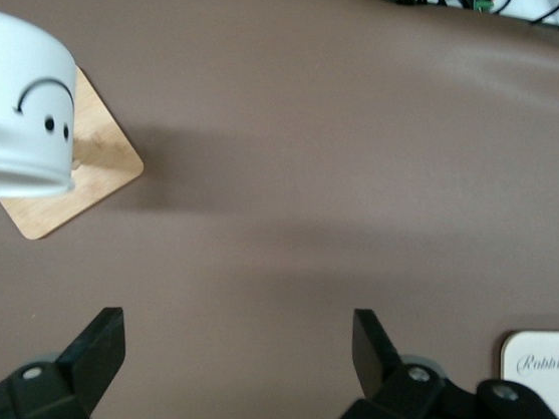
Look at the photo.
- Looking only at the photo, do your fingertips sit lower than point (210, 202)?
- Yes
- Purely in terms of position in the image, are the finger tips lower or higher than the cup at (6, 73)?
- Lower
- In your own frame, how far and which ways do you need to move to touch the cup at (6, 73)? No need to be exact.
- Left: 123mm, then up: 115mm, then forward: 46mm
